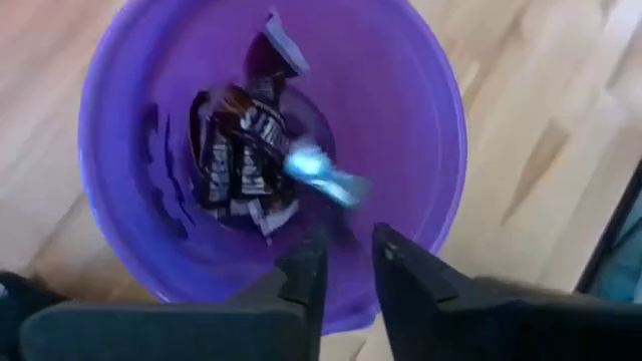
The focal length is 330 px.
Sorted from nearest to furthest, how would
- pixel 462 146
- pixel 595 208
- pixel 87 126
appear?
pixel 87 126
pixel 462 146
pixel 595 208

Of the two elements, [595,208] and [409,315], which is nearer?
[409,315]

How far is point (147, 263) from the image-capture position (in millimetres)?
112

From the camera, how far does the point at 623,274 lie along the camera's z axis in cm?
34.5

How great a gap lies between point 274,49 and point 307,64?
1.9 centimetres

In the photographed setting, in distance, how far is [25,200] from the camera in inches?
7.49

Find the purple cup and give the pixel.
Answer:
(431, 90)

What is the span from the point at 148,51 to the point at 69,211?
0.441ft

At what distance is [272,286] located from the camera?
0.211ft

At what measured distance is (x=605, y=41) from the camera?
330mm

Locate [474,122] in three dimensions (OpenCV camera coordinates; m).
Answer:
(0.134, -0.053, 0.286)

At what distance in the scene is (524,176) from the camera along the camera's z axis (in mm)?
307

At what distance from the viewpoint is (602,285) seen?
34.5cm

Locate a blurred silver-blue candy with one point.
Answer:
[321,175]

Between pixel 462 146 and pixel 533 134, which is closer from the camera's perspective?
pixel 462 146

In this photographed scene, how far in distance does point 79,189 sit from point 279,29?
15.6 centimetres

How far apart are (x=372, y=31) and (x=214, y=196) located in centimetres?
12.8

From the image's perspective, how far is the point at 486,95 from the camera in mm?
288

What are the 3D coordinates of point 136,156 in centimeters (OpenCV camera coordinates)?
(-7.7, -1.1, 13.4)
